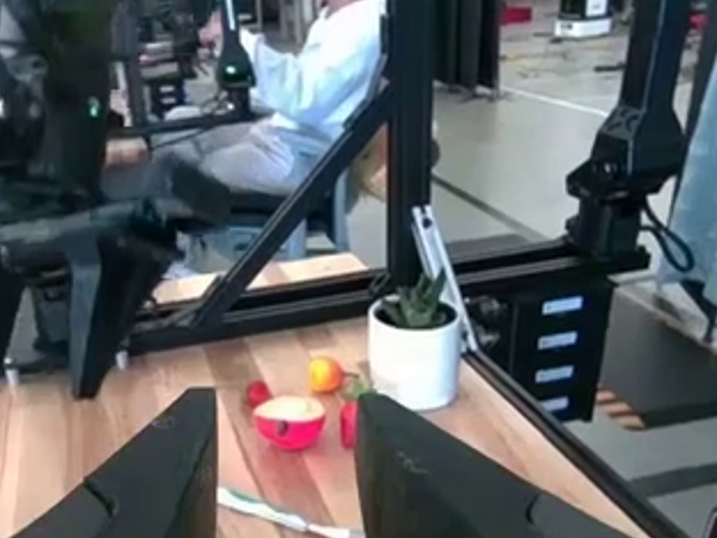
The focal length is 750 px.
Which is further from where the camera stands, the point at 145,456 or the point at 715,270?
the point at 715,270

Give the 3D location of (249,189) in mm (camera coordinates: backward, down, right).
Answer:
(-2168, -231, -324)

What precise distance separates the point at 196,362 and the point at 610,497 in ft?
1.231

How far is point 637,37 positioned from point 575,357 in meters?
0.340

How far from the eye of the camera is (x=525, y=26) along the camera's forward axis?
18.462 feet

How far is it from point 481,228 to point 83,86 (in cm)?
317.6

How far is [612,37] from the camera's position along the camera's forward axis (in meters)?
5.801

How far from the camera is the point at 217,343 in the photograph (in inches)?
29.38

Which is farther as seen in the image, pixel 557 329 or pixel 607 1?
pixel 607 1

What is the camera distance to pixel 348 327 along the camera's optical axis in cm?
77.7

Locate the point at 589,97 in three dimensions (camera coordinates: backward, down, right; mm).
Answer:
(-5175, -1088, 1433)

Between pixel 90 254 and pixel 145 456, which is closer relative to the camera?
pixel 145 456

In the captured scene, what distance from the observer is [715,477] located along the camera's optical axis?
6.356ft

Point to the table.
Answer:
(129, 424)

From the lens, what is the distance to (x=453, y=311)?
0.649 meters

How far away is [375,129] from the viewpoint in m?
0.730

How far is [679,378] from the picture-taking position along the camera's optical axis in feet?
7.847

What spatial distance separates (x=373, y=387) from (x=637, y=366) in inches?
78.03
